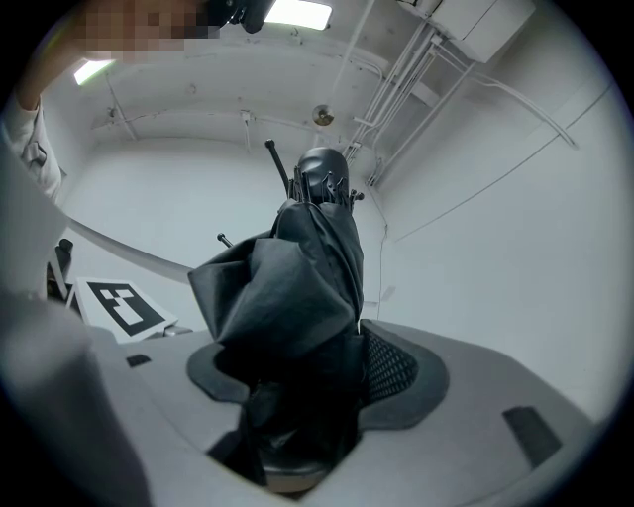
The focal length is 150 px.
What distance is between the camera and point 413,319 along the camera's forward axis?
3.350 ft

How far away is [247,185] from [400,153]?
1734 millimetres

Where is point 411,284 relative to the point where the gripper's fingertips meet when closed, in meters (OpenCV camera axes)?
(0.826, 0.268, 1.036)

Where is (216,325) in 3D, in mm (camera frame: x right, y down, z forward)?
(-50, 39, 62)

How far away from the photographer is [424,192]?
1.15m

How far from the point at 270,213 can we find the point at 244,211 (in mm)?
256

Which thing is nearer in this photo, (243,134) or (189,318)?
(189,318)

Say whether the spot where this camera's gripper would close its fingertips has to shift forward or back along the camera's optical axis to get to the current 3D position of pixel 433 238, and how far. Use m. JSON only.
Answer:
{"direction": "forward", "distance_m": 0.910}

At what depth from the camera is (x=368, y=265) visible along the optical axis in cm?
144.7

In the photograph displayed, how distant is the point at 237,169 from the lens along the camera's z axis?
4.711 ft

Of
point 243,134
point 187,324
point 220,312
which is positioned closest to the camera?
point 220,312

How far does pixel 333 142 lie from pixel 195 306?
214.5 cm

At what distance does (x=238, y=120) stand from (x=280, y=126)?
534mm

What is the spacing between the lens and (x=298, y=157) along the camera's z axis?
5.646 ft

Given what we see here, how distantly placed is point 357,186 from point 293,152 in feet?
3.01

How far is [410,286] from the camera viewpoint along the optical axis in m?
1.15

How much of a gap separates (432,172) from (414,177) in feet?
0.75

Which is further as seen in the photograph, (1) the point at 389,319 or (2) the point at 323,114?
(1) the point at 389,319

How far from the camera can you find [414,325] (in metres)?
1.00

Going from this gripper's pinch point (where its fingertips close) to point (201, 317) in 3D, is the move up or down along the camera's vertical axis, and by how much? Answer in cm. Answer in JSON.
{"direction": "down", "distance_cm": 54.4}

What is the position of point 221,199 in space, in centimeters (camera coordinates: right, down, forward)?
(-93.4, -47.1, 128.5)

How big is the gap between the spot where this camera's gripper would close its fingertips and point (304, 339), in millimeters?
32

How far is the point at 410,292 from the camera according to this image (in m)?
1.13

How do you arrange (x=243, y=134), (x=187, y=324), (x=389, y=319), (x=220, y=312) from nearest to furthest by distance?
(x=220, y=312)
(x=187, y=324)
(x=389, y=319)
(x=243, y=134)

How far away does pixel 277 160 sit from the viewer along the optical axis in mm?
299

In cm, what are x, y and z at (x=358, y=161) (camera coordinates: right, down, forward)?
(51.2, -105.8, 166.2)

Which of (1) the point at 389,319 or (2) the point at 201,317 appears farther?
(1) the point at 389,319
